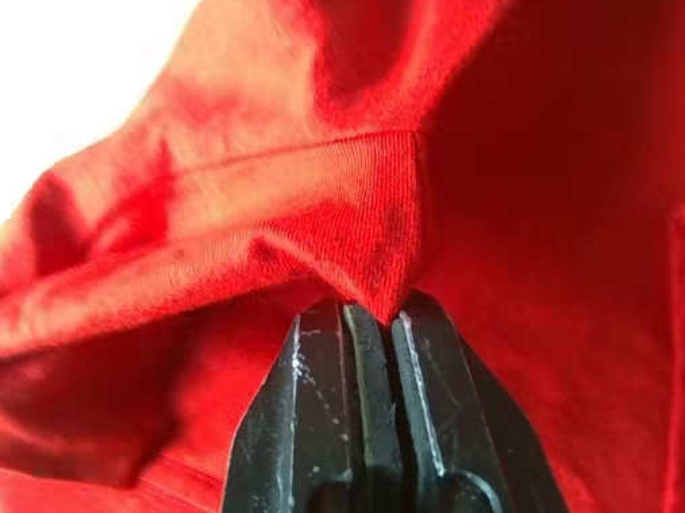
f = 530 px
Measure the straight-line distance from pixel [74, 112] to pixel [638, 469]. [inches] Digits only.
7.4

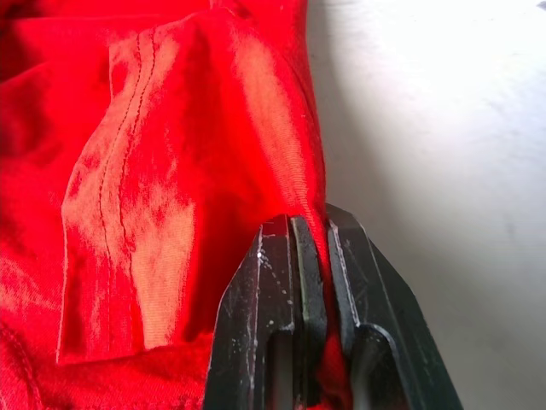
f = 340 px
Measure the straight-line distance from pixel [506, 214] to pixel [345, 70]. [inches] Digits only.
3.1

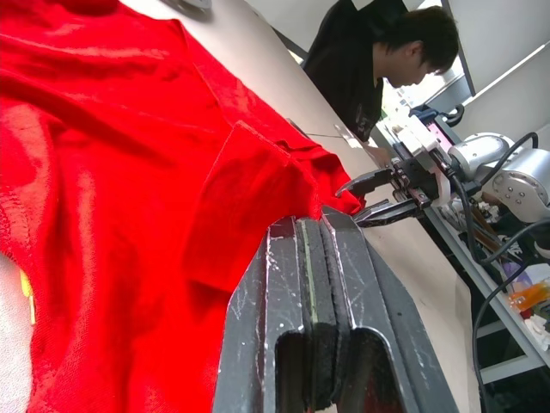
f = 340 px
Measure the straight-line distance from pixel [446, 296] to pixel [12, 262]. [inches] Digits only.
21.2

